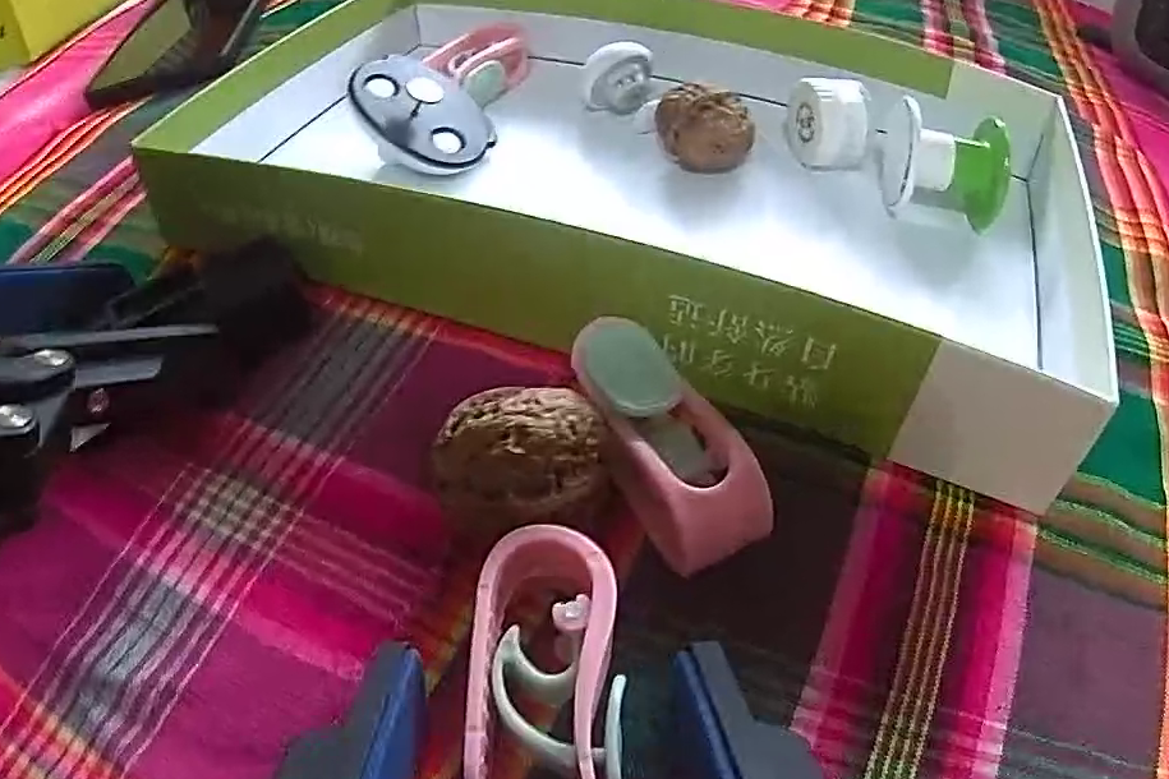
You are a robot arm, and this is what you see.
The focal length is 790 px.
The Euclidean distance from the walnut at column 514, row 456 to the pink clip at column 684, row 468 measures 2.9 centimetres.
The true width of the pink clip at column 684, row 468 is 2.1 centimetres.
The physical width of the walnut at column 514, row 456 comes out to 3.0 centimetres.
